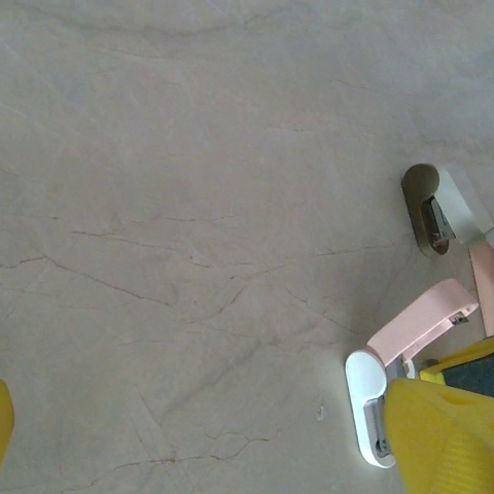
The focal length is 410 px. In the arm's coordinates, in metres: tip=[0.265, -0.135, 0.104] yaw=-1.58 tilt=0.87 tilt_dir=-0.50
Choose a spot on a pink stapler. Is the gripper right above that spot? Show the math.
Pink stapler: pixel (446, 306)
Where the gripper would land: (93, 386)
Offset right in the picture ≈ 0.149 m
Offset up in the picture ≈ 0.034 m
Picture right, in the arm's axes = (cos(yaw), sin(yaw)) = (cos(-1.58), sin(-1.58)) = (-0.009, -1.000)
Picture up, in the arm's axes = (-sin(yaw), cos(yaw)) = (1.000, -0.009)
Move = offset right × picture right + offset up × picture up = 0.149 × (-0.009, -1.000) + 0.034 × (1.000, -0.009) = (0.033, -0.149) m
New position = tip + move = (0.265, -0.135) + (0.033, -0.149) = (0.298, -0.284) m
Distance to move = √(0.033² + (-0.149)²) = 0.153 m
Lined up (within 0.02 m)? 0.153 ≥ 0.02, so no
